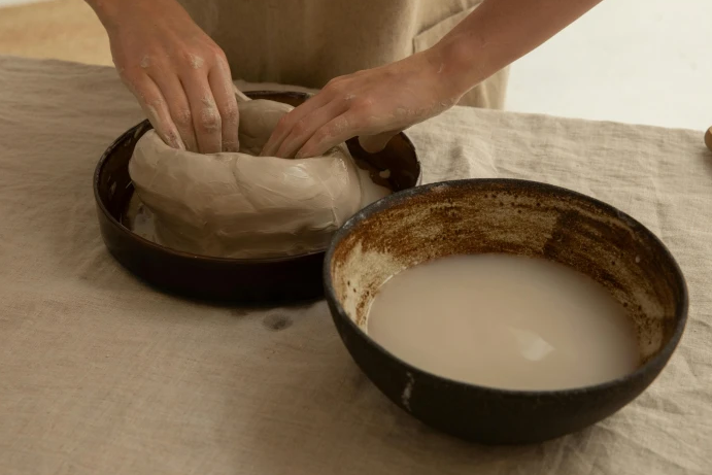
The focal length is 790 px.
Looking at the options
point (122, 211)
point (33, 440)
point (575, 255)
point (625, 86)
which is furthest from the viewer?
point (625, 86)

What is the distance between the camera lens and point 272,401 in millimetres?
607

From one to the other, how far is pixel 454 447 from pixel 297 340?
17cm

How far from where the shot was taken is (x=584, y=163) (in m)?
0.91

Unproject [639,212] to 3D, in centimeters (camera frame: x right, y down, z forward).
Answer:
(30, -3, 84)

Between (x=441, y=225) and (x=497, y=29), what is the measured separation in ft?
0.66

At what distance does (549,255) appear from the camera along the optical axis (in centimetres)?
69

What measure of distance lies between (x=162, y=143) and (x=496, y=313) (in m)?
0.34

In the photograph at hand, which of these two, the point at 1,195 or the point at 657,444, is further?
the point at 1,195

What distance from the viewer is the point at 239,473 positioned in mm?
552

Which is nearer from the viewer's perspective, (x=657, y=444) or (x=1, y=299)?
(x=657, y=444)

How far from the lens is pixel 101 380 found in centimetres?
62

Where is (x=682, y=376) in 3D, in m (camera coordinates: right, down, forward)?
(0.26, 0.11, 0.64)

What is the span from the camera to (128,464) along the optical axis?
0.56 m

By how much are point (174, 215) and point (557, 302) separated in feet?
1.14

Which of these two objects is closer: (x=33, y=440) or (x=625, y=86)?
(x=33, y=440)

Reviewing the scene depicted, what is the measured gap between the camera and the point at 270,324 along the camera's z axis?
2.26ft

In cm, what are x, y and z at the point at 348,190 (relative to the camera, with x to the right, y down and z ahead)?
(-1, -4, 74)

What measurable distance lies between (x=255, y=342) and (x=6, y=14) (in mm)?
1627

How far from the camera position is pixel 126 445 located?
0.57 m

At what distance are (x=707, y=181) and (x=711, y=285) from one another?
0.19 meters

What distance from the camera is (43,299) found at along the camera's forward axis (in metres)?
0.70

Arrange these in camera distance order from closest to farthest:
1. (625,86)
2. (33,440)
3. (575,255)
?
(33,440)
(575,255)
(625,86)
